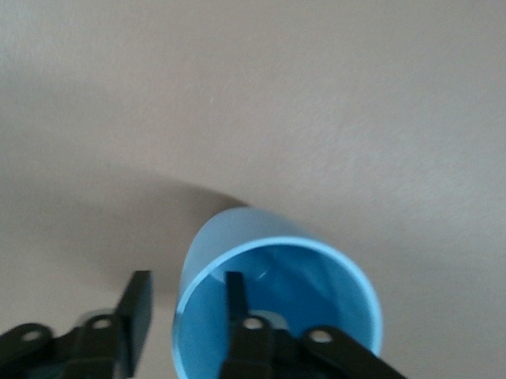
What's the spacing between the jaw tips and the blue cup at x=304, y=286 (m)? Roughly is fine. 0.06 m
